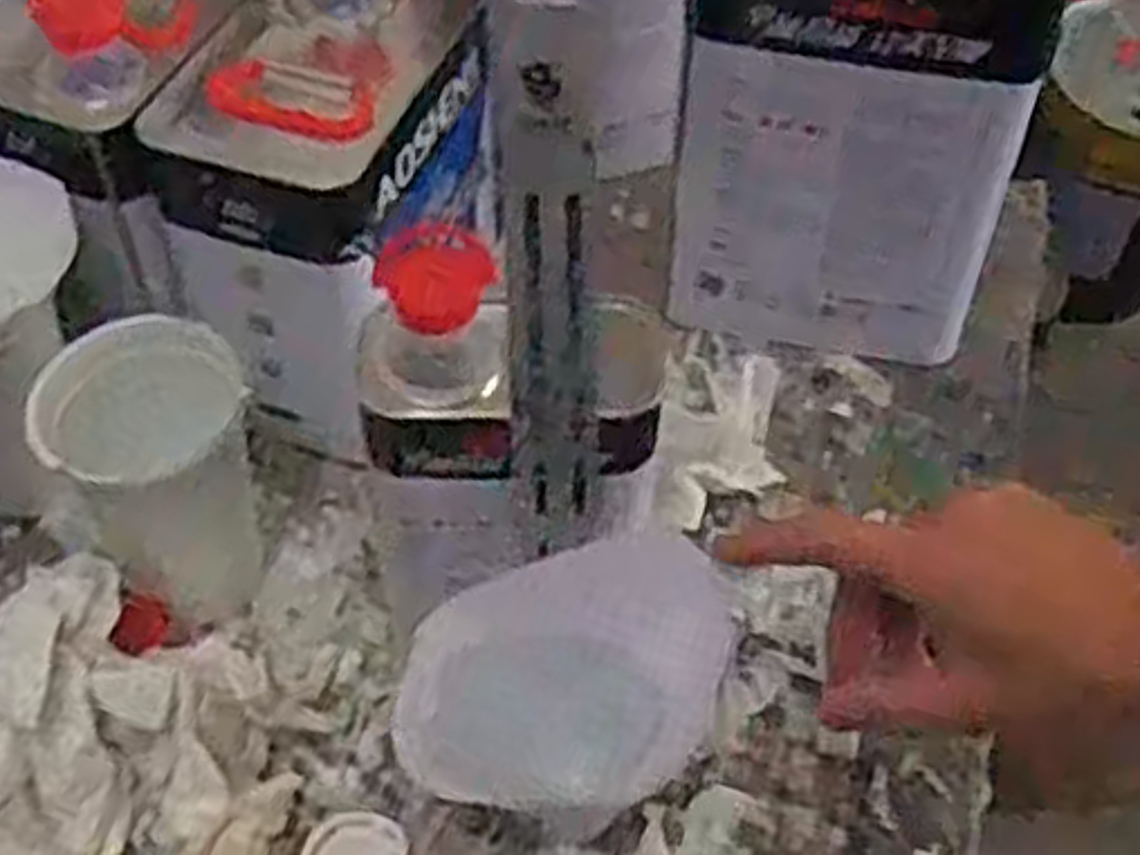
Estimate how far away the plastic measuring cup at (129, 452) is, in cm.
62.9
